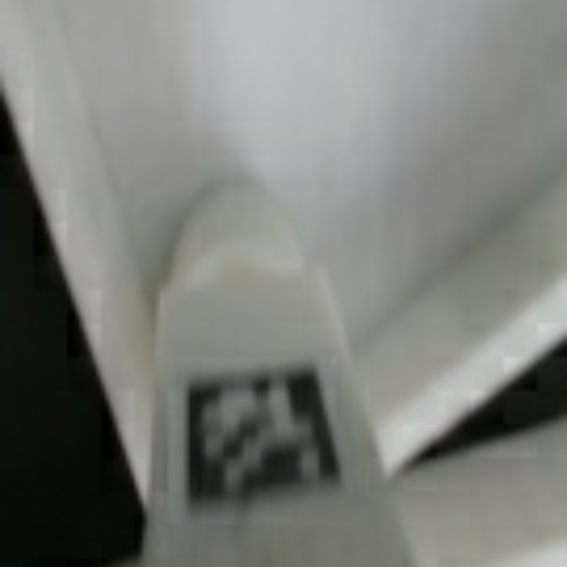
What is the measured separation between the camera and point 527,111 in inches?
6.28

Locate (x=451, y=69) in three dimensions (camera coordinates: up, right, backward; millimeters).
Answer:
(28, 39, -156)

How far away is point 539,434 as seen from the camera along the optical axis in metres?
0.166

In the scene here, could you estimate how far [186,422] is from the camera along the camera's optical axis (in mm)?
102

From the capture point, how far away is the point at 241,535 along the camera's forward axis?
8.6 centimetres

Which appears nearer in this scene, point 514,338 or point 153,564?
point 153,564

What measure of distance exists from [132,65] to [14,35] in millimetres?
33

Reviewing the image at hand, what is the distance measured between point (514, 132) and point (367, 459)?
0.086 meters

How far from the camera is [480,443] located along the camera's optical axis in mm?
177

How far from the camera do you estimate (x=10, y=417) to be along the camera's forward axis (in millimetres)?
161

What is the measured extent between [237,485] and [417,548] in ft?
0.231

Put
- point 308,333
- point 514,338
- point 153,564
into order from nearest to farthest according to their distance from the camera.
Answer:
1. point 153,564
2. point 308,333
3. point 514,338

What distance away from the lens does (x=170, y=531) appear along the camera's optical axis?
0.288ft

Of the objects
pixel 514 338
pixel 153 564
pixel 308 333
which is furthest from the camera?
pixel 514 338

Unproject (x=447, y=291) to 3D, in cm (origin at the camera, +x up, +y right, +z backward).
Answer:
(-0.1, 4.0, -16.4)

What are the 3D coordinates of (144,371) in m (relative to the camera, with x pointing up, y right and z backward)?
(-0.010, -0.029, -0.137)

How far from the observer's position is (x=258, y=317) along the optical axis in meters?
0.120

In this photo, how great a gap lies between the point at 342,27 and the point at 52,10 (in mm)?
64

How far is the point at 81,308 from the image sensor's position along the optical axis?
13.0 centimetres

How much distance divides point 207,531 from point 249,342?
0.031m

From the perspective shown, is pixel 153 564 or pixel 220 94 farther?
pixel 220 94

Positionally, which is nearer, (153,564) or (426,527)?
(153,564)
